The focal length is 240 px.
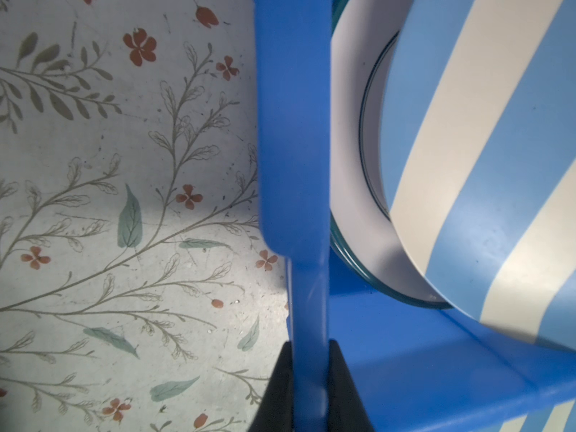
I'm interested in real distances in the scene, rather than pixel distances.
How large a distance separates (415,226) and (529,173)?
48 millimetres

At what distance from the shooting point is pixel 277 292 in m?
0.176

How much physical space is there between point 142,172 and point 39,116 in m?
0.053

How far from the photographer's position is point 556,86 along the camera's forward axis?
0.080m

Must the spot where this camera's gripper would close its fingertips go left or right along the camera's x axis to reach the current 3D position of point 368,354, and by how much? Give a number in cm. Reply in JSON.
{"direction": "right", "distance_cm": 3.4}

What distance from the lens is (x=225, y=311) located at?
0.565ft

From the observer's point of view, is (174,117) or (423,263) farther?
(174,117)

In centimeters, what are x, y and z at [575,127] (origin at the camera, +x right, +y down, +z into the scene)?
(10.9, -3.1, 8.2)

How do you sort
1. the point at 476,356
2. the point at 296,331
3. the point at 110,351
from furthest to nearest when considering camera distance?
the point at 110,351
the point at 476,356
the point at 296,331

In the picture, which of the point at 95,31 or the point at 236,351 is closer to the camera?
the point at 95,31

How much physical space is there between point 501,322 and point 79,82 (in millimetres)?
250

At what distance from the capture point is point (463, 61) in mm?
86

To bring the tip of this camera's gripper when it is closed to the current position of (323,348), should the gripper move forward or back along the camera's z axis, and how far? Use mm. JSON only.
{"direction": "back", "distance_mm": 19}

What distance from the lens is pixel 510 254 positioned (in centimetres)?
10.2

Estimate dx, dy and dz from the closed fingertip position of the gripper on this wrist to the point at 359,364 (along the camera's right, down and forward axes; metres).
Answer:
(0.028, 0.017, 0.022)

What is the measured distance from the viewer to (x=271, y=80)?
6.3cm

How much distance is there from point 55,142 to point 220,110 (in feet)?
0.289

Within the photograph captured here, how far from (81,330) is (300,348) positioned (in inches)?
6.24

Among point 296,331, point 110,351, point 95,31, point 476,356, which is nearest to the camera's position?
point 296,331

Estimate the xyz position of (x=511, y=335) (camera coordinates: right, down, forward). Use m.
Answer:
(0.117, 0.059, 0.117)

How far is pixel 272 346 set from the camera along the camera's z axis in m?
0.182

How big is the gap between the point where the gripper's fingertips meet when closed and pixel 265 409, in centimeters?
3.3

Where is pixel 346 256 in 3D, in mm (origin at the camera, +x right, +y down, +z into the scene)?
(30, 20, 122)

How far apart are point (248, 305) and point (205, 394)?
0.069 metres

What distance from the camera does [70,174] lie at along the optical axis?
14.7cm

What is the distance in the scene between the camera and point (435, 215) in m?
0.110

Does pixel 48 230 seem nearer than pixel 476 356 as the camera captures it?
No
